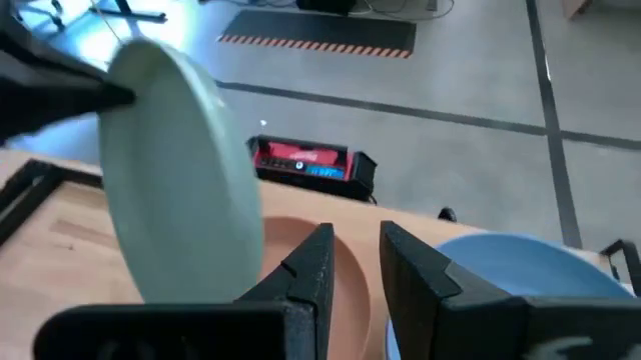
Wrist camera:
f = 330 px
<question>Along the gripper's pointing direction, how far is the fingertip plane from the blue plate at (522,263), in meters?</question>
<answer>Estimated 0.153m.</answer>
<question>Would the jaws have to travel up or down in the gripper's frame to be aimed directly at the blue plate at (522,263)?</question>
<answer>Shift down.</answer>
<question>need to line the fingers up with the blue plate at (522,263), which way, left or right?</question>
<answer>Easy: right.</answer>
